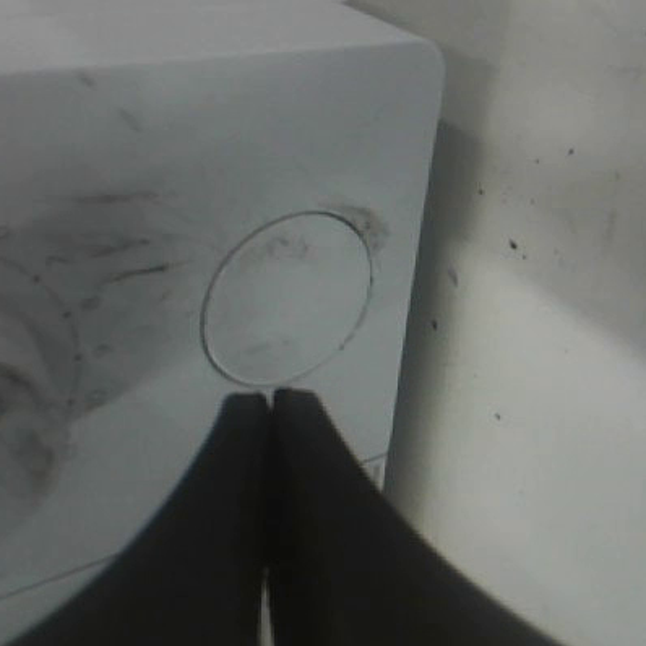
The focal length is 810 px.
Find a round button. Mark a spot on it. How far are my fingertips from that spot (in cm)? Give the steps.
Where the fingertips would meet: pixel (267, 453), depth ~ 12.0 cm
Round button: pixel (289, 292), depth ~ 14.5 cm
Ahead = object depth - fingertip depth = 14.5 - 12.0 = 2.5 cm
Right of the fingertips ~ 0.4 cm
Down from the fingertips ~ -2.2 cm
Straight-line distance = sqrt(ahead**2 + right**2 + down**2) = sqrt(2.5**2 + 0.4**2 + (-2.2)**2) = 3.4 cm
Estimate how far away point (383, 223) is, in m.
0.15
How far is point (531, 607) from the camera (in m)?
0.17
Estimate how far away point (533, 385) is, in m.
0.16
